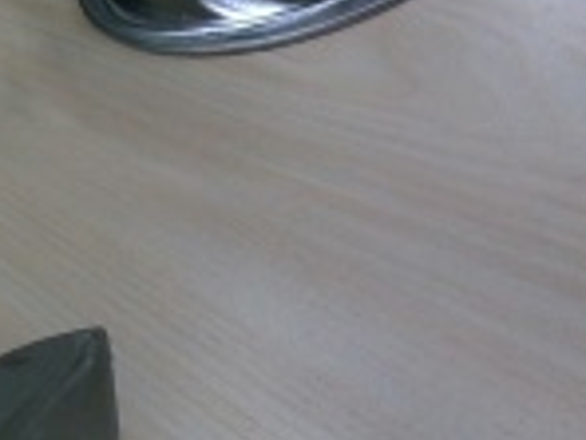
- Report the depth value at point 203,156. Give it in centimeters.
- 21.3 centimeters.
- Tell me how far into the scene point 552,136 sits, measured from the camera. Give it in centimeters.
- 17.8 centimeters.
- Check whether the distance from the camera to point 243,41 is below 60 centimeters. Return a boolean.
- True
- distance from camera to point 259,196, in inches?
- 7.7 inches.
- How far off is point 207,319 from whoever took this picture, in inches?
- 7.0 inches.
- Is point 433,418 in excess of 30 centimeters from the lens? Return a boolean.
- False
